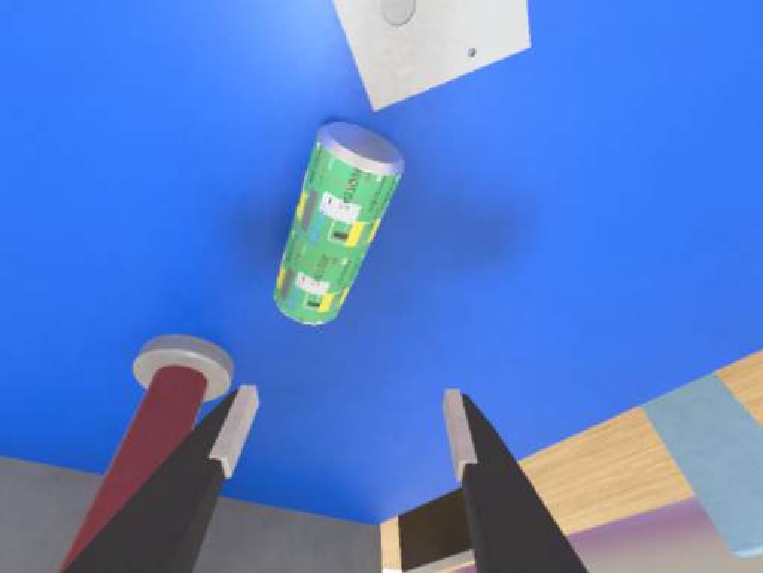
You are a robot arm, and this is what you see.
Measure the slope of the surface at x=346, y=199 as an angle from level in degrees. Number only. 6
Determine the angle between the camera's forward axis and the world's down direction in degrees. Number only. 42
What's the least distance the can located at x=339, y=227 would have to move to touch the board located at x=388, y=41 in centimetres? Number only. 1.3
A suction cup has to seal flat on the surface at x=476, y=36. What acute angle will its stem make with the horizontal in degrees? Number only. 90
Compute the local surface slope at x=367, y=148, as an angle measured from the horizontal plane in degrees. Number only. 90
